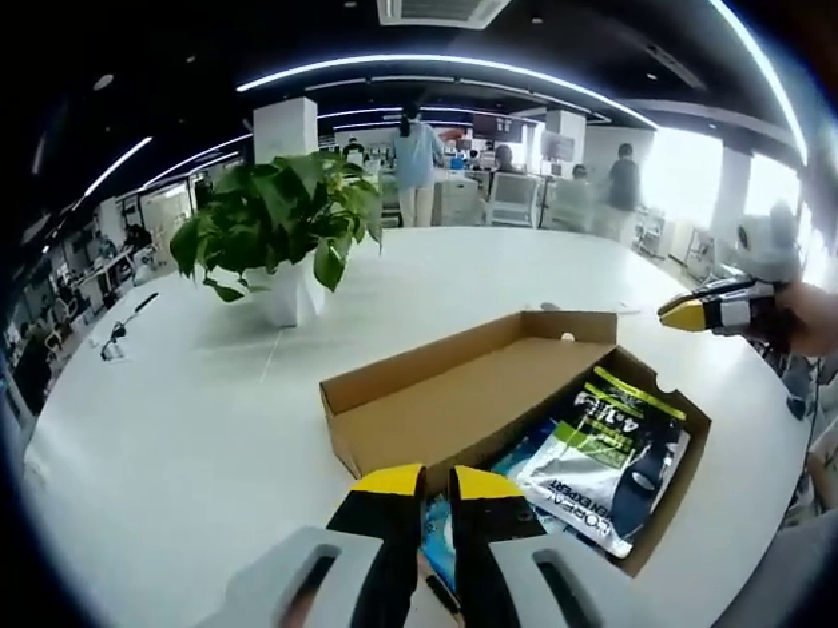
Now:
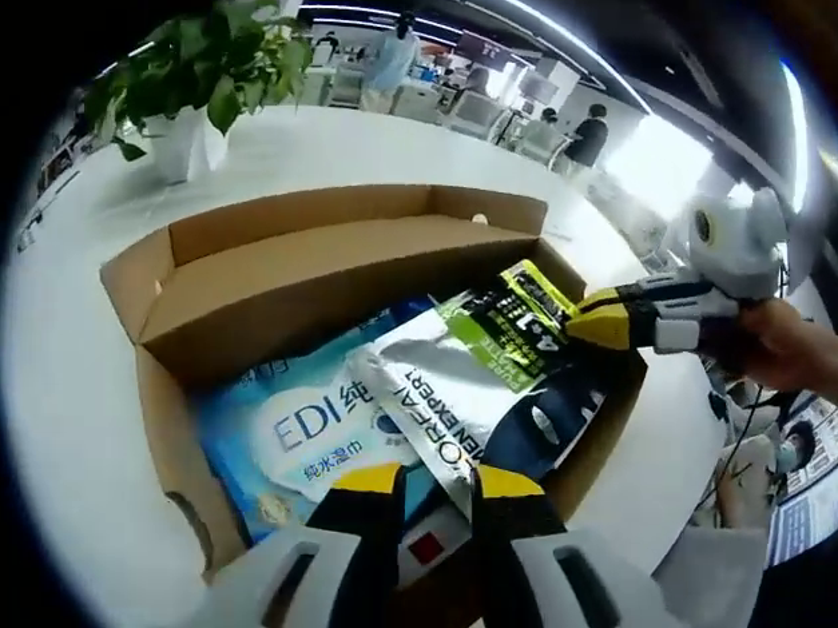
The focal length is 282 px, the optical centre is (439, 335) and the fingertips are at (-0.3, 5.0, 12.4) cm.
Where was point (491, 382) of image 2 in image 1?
[602, 468]
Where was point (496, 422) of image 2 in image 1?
[614, 492]
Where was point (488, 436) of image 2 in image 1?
[611, 502]
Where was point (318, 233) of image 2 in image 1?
[449, 377]
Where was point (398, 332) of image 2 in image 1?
[537, 455]
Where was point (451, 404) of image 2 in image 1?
[583, 492]
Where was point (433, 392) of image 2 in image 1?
[571, 489]
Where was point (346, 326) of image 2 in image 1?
[502, 453]
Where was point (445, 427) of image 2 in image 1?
[584, 507]
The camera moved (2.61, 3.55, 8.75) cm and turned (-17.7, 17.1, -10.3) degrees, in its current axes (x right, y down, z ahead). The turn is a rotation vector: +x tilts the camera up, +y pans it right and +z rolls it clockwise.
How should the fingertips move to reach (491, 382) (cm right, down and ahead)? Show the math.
In image 1: (602, 468)
Lens distortion: too large to triangulate
Depth ≈ 15.5 cm
Right of the camera = (x - centre x) × depth / focal length = (491 - 439) × 15.5 / 282 = 2.9 cm
Down from the camera = (y - centre y) × depth / focal length = (382 - 335) × 15.5 / 282 = 2.6 cm
Offset = (right, down, depth) - fingertips = (2.9, 2.6, 15.5) - (-0.3, 5.0, 12.4) = (3.2, -2.4, 3.1) cm
Between the fingers? no
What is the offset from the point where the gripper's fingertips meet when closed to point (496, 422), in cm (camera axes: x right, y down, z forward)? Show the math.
In image 1: (614, 492)
Lens distortion: too large to triangulate
Depth ≈ 14.1 cm
Right of the camera ≈ 3.0 cm
Down from the camera ≈ 4.6 cm
Offset = (right, down, depth) - fingertips = (3.0, 4.6, 14.1) - (-0.3, 5.0, 12.4) = (3.3, -0.4, 1.7) cm
Between the fingers? no
